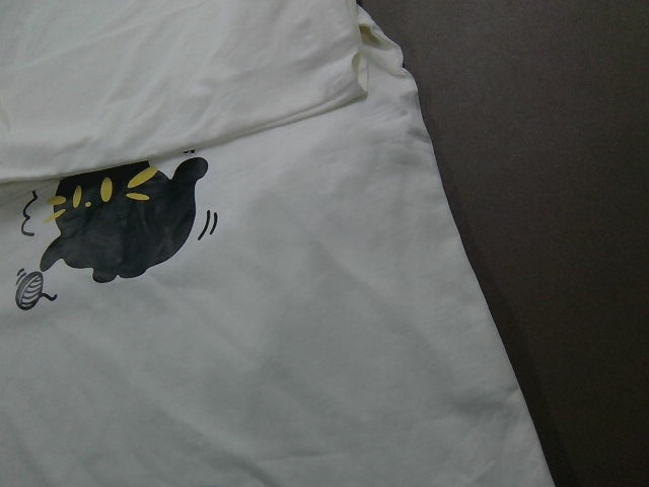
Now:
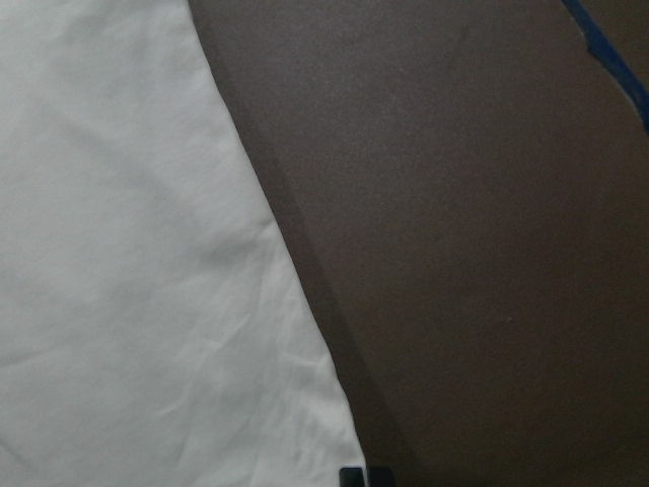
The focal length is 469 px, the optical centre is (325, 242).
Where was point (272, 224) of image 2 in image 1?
[517, 392]
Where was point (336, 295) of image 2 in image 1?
[567, 457]
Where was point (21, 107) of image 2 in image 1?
[305, 249]
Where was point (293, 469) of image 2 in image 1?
out of view
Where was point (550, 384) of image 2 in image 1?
out of view
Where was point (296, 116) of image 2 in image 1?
[536, 288]
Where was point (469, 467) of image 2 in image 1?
out of view
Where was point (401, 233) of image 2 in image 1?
[630, 414]
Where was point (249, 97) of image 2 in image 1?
[493, 265]
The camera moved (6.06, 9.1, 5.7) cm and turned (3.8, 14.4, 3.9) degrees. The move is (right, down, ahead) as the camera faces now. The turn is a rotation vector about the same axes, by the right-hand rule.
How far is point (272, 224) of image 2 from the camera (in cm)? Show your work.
In image 1: (517, 392)
Lens distortion: small
Without the rotation = (517, 392) rotated by (-3.8, -14.4, -3.9) degrees = (403, 406)
Disparity in y = 406 - 224 = 182 px
Pixels from centre = 406 - 242 = 164 px
Depth = (focal length * move down - pixels from centre * move ahead) / disparity = (469 * 9.1 - 164 * 5.7) / 182 = (4267.9 - 934.8) / 182 = 3333.1 / 182 = 18.3 cm
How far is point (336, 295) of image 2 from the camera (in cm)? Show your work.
In image 1: (567, 457)
Lens distortion: small
Without the rotation = (567, 457) rotated by (-3.8, -14.4, -3.9) degrees = (451, 461)
Disparity in y = 461 - 295 = 166 px
Pixels from centre = 461 - 242 = 219 px
Depth = (focal length * move down - pixels from centre * move ahead) / disparity = (469 * 9.1 - 219 * 5.7) / 166 = (4267.9 - 1248.3) / 166 = 3019.6 / 166 = 18.2 cm
